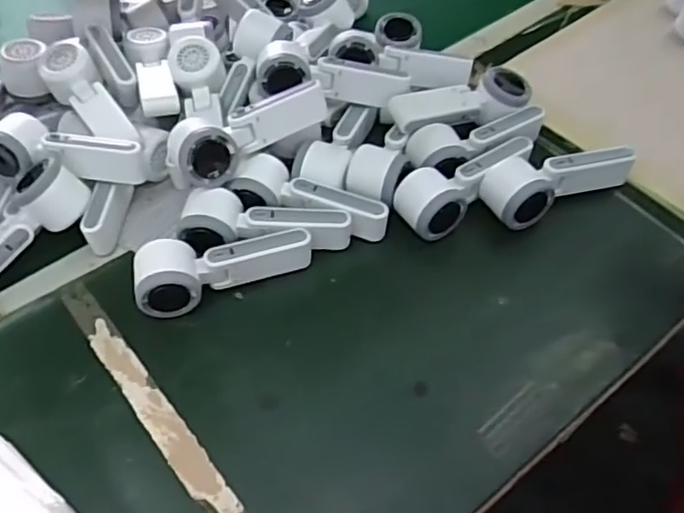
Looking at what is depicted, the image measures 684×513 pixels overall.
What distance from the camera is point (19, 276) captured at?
24.23 inches

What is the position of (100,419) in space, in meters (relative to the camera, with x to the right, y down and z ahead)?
(-0.206, 0.139, 0.529)

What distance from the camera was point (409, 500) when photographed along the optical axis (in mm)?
485

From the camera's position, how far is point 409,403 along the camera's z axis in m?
0.542

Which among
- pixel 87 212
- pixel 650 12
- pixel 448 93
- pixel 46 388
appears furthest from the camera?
pixel 650 12

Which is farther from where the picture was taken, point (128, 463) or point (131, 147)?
point (131, 147)

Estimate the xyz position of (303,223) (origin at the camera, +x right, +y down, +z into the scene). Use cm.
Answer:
(-3.7, -3.2, 61.2)

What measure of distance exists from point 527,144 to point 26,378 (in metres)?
0.542

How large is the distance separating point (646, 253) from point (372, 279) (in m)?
0.268

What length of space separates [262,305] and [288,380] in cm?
8.3

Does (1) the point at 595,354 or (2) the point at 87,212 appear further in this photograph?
(2) the point at 87,212

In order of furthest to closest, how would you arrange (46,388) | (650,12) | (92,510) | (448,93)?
(650,12) > (448,93) > (46,388) > (92,510)

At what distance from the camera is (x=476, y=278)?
627 mm

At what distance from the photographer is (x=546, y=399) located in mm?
540

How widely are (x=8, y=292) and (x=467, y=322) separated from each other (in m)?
0.447

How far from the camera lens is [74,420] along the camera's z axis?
1.729ft

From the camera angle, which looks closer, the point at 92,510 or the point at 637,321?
the point at 92,510

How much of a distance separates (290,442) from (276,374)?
0.213ft

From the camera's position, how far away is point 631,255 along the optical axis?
2.049ft

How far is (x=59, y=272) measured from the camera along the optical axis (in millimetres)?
623

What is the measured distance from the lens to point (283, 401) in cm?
54.0

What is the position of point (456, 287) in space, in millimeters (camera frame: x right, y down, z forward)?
(113, 31, 623)

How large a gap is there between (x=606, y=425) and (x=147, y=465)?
1050mm
